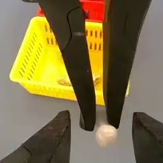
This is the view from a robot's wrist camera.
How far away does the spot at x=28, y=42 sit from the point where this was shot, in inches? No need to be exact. Estimated at 14 in.
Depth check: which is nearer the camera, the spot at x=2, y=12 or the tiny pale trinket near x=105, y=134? The closer one is the tiny pale trinket near x=105, y=134.
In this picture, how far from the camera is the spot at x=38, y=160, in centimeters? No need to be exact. Maybe 6 cm.
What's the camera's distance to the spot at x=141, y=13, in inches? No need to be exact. I'd say 4 in.
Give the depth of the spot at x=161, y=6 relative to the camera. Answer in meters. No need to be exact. It's 0.47 m away.
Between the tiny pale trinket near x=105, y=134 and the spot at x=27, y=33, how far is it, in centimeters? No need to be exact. Looks like 29 cm.
